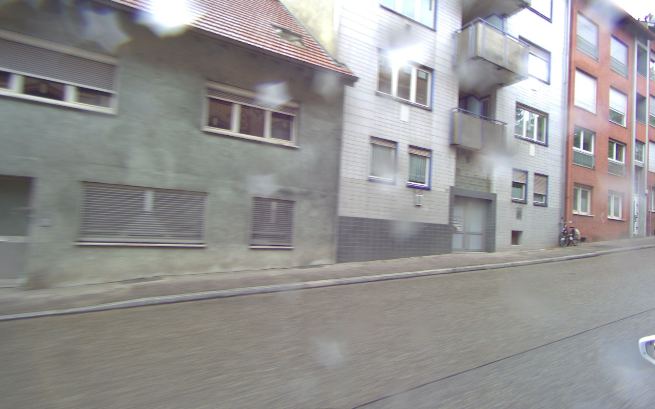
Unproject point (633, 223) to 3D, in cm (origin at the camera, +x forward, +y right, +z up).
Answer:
(2029, 1833, -97)

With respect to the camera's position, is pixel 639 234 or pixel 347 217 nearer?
pixel 347 217

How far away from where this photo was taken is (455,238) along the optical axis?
42.0 ft

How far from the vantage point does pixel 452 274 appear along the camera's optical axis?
8.57 metres

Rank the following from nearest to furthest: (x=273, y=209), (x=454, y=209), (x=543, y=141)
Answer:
(x=273, y=209) < (x=454, y=209) < (x=543, y=141)

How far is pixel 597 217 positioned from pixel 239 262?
61.3ft

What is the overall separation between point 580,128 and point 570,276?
40.8 feet

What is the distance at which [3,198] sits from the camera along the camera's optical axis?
253 inches

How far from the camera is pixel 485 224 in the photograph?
13446 millimetres

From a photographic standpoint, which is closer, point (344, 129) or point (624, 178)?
point (344, 129)

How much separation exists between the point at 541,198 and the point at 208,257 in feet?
47.8

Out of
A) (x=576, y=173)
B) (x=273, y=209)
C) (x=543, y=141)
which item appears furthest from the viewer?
(x=576, y=173)

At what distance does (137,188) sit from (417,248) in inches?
330

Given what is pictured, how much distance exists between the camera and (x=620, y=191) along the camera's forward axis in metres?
19.1

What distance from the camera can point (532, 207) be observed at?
14769mm

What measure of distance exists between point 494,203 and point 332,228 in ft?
24.9

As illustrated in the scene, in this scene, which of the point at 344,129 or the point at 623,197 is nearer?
the point at 344,129

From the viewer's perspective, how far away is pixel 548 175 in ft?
50.6

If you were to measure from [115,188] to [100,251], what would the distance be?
128cm

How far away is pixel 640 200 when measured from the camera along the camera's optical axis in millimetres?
20136

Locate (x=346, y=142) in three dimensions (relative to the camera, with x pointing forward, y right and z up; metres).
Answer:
(10.01, 0.47, 1.84)

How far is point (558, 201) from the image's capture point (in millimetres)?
15701

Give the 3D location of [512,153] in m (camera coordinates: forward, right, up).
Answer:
(14.05, 7.63, 2.16)
